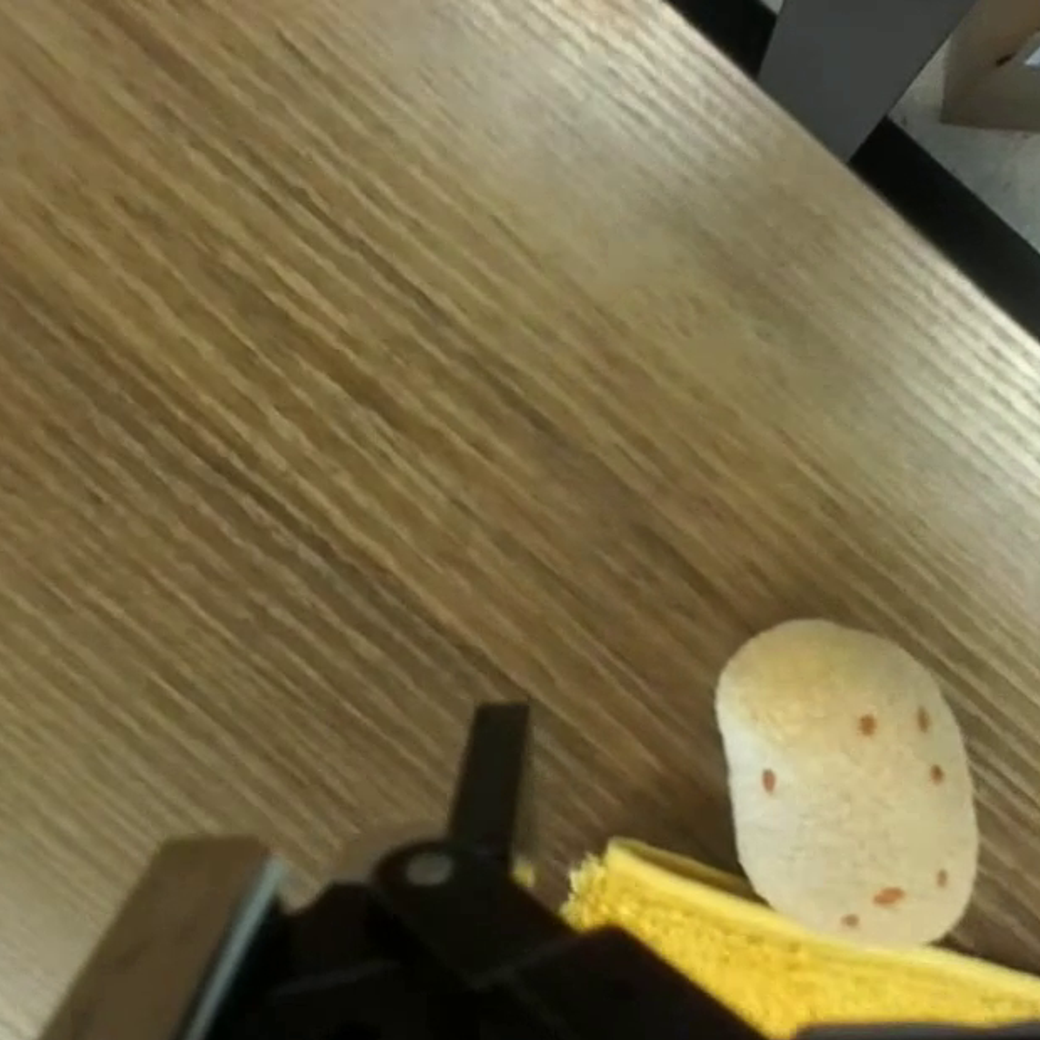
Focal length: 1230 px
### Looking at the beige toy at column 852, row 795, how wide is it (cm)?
3.9 centimeters

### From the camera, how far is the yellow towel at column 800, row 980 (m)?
0.220 meters

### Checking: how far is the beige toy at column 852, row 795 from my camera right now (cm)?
19.5 centimeters

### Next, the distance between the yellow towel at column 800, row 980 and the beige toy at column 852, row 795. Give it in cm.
4.5 centimeters

